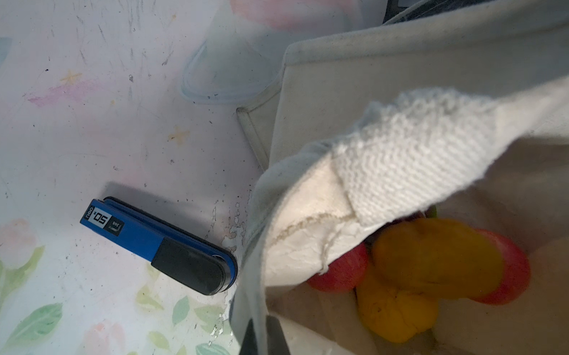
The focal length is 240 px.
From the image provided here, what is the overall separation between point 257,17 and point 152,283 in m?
0.312

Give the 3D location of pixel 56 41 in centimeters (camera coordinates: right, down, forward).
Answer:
(-26.4, -14.8, 26.1)

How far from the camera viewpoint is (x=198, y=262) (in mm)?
197

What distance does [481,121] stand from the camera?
0.191ft

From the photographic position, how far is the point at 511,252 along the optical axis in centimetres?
18.1

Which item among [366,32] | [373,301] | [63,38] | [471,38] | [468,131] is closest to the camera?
[468,131]

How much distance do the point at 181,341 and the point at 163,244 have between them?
103 millimetres

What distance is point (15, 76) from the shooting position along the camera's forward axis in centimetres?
24.5

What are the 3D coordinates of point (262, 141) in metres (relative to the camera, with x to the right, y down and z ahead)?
(-0.024, -0.034, 0.246)

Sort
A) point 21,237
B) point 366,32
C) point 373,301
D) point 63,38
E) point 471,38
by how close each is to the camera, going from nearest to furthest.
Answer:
point 471,38
point 366,32
point 373,301
point 21,237
point 63,38

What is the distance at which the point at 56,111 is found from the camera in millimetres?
248

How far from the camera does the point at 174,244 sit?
19.7 cm

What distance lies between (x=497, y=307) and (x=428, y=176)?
203 mm

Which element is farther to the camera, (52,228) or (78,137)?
(78,137)

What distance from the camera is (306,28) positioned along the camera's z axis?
1.037 feet

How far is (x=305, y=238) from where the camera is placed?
0.094m

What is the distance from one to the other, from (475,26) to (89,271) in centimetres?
32.1

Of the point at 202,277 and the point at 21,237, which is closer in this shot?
the point at 202,277

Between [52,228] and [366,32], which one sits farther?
[52,228]

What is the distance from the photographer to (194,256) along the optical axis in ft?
0.646

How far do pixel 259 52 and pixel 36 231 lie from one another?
0.992 feet

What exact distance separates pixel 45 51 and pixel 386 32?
0.359m

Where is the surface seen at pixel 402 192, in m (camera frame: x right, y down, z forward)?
(0.032, 0.004, 0.069)
